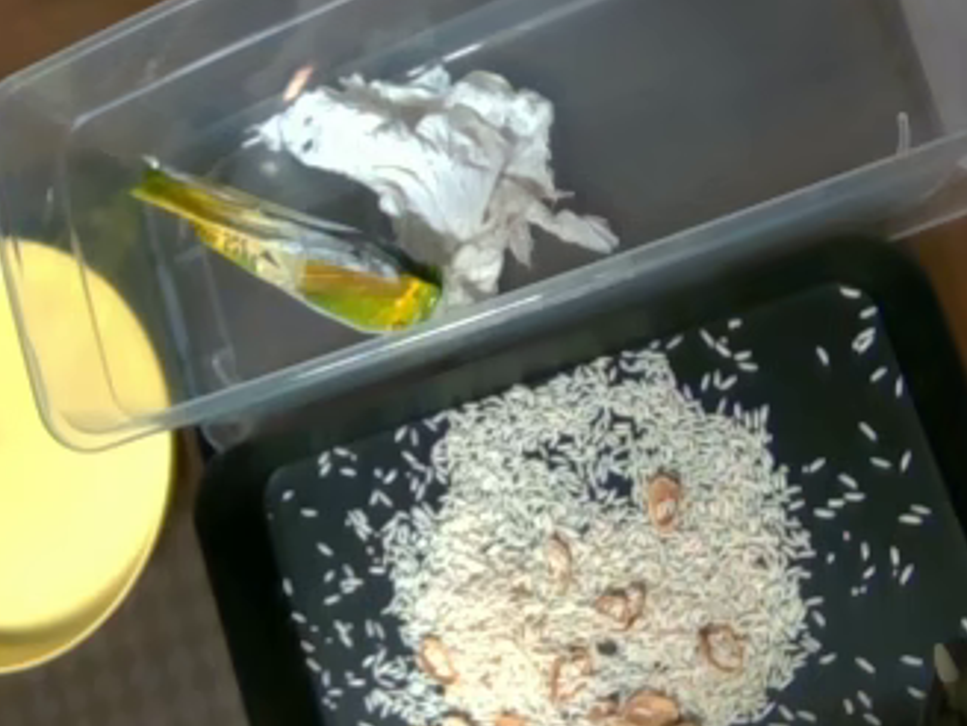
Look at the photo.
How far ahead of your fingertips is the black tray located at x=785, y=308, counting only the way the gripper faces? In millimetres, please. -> About 254 mm.
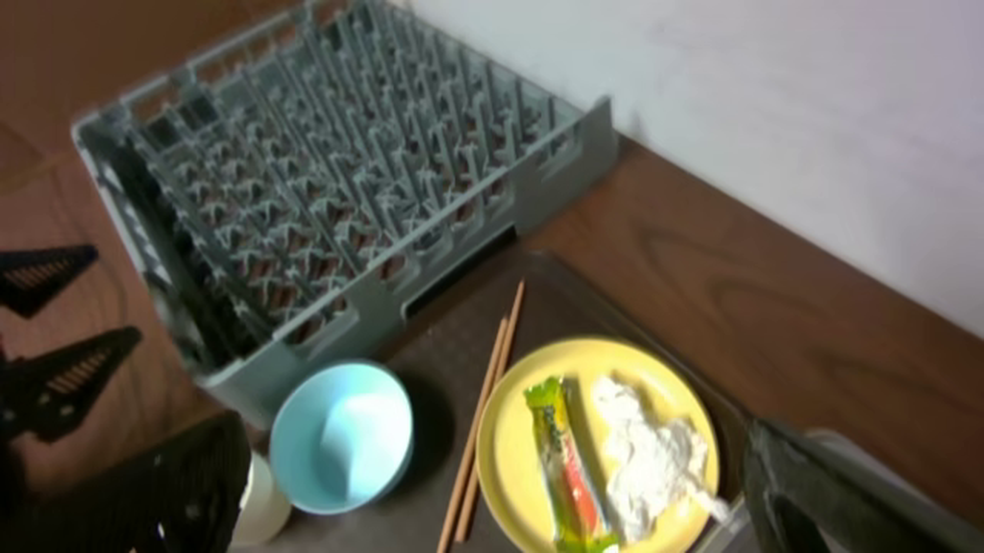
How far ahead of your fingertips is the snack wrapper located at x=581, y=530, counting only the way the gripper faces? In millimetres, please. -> About 187 mm.
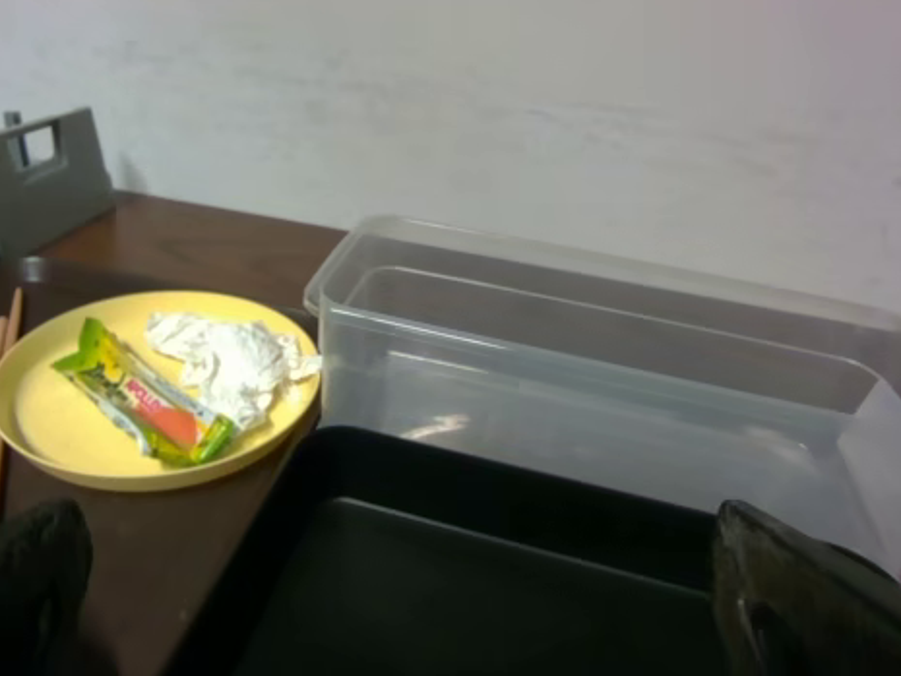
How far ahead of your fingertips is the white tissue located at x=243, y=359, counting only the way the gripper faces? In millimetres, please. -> About 268 mm.
